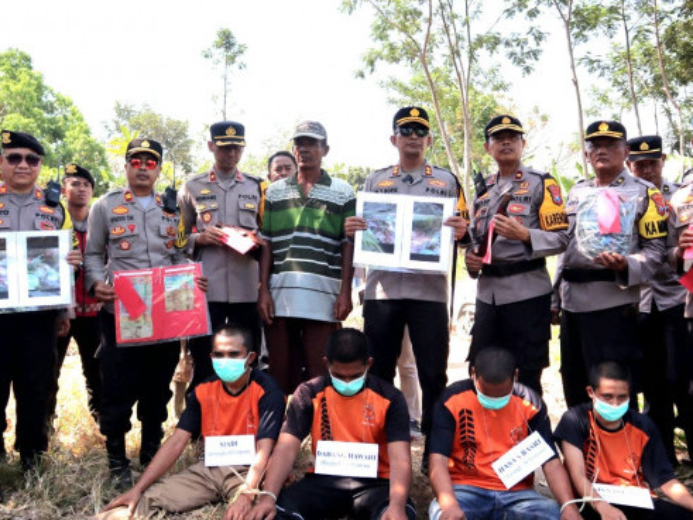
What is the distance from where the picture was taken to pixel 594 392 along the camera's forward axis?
377 cm

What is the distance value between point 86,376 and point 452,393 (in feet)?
11.1

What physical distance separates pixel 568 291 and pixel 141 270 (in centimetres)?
276

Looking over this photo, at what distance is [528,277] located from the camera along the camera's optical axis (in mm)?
4327

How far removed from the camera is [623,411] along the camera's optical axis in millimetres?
3702

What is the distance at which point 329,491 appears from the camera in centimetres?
385

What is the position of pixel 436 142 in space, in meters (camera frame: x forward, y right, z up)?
(29.72, 3.92, 5.11)

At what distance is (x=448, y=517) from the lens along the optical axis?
11.0 ft

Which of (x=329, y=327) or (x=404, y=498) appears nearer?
(x=404, y=498)

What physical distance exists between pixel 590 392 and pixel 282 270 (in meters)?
2.11

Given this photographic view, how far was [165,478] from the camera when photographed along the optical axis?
4.19m

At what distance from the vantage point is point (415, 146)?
4565mm

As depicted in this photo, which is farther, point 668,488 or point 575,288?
point 575,288

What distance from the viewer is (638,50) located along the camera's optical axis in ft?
69.8

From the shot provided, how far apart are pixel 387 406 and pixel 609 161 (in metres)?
2.04

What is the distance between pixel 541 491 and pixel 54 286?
3358 mm

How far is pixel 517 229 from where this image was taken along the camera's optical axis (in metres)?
4.15

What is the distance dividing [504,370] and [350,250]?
153 centimetres

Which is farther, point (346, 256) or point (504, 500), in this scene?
point (346, 256)

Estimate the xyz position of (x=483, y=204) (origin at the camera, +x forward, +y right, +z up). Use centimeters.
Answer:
(456, 91, 37)

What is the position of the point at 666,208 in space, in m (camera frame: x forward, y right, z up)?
(4.25, 1.98, 0.32)
